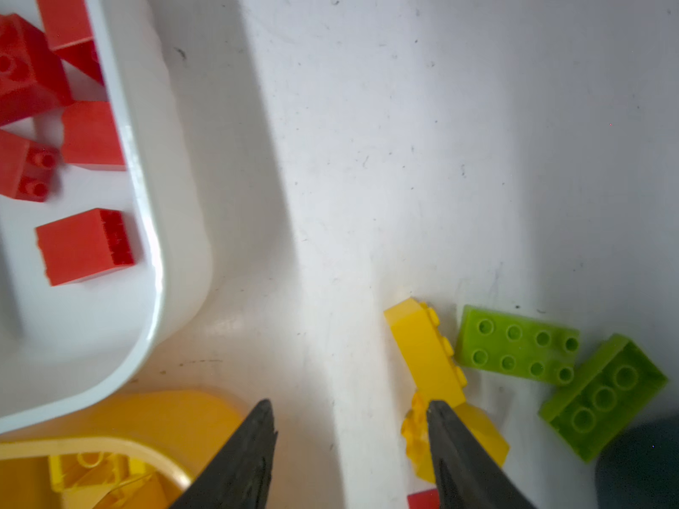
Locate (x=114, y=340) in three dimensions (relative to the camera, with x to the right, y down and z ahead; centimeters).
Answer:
(-13.1, 4.7, 17.1)

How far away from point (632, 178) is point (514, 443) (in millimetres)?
163

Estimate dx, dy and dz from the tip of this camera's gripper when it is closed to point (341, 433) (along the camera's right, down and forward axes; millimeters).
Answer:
(-1, 52, 80)

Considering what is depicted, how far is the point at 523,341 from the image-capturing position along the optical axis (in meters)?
0.157

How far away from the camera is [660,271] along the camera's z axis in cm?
16.2

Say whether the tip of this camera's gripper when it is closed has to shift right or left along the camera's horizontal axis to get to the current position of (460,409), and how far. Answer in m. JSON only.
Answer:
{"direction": "right", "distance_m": 0.063}

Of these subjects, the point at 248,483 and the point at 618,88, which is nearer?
the point at 248,483

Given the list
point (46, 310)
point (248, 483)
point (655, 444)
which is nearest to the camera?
point (248, 483)

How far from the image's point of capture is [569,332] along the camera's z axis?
0.155 metres

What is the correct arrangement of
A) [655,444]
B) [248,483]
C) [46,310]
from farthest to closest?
1. [46,310]
2. [655,444]
3. [248,483]

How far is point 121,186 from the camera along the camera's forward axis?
0.569 ft

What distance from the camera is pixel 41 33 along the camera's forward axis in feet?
0.486

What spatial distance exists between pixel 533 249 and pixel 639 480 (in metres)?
0.120

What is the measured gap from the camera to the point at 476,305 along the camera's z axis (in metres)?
0.168

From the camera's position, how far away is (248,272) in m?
0.174

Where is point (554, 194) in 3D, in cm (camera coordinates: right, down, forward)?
(12.6, -3.3, 16.4)

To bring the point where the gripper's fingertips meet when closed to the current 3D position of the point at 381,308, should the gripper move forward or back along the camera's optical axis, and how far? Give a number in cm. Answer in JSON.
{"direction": "forward", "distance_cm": 7.6}

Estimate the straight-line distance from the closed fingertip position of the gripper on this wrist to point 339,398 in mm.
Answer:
85

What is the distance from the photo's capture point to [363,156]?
0.552ft

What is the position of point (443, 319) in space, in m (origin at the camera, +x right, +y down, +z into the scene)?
(0.062, 0.036, 0.169)

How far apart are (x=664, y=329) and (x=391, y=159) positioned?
187mm

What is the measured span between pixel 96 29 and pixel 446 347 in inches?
7.47

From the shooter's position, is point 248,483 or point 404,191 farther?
point 404,191

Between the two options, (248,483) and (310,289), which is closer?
(248,483)

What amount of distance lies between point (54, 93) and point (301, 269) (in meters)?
0.151

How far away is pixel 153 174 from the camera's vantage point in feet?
0.381

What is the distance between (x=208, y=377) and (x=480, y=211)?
0.188m
